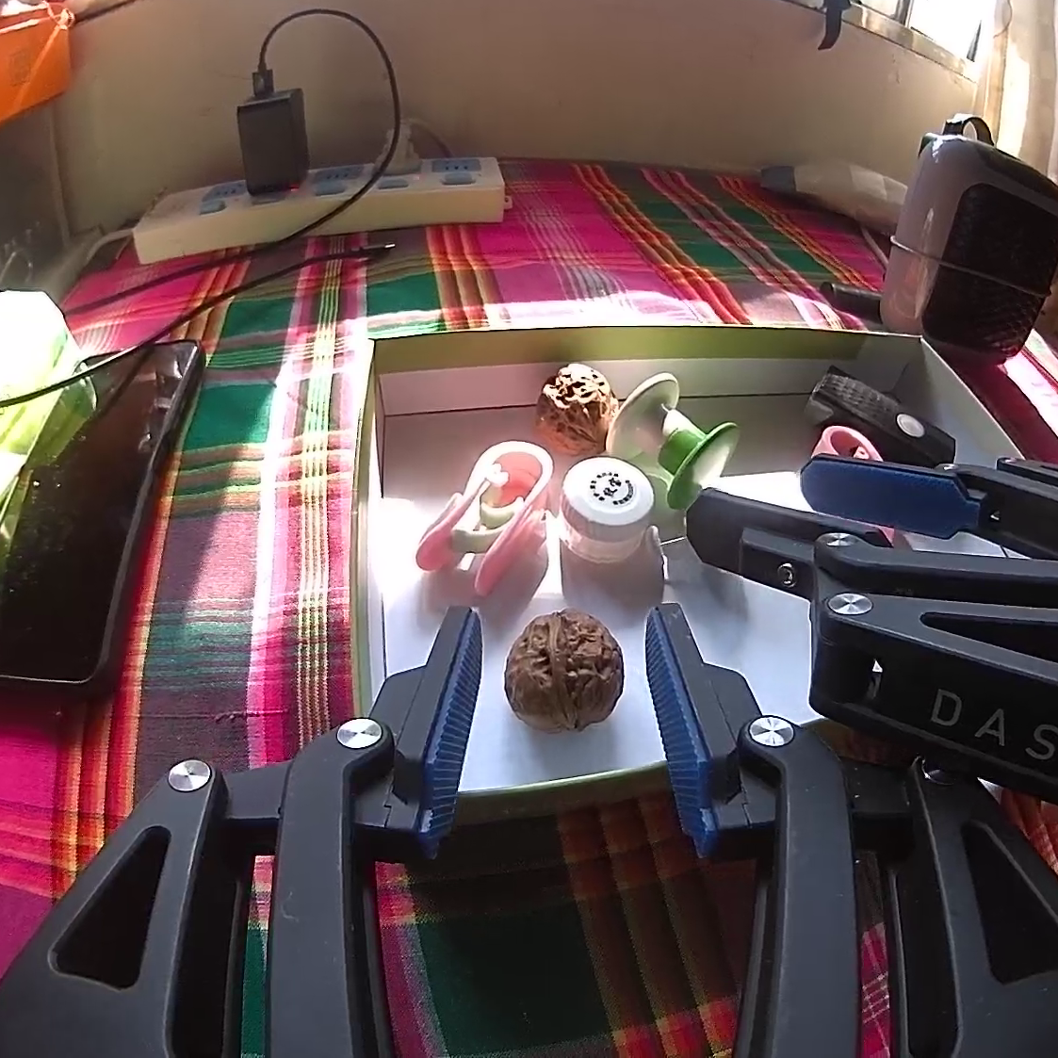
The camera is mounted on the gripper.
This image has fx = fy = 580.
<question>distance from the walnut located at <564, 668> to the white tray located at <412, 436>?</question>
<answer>Around 110 mm.</answer>
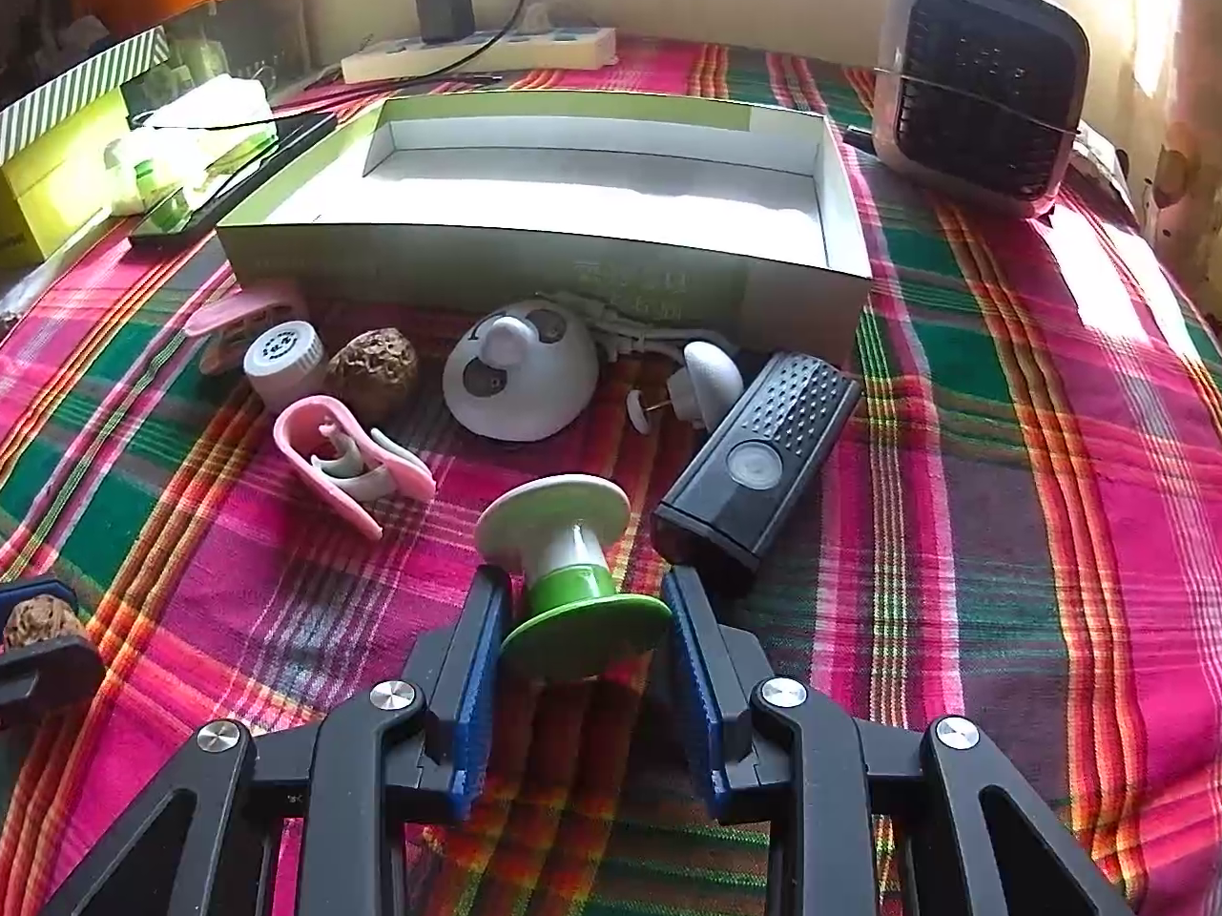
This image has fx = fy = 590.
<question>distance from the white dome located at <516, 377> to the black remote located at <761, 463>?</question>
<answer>Around 68 mm.</answer>
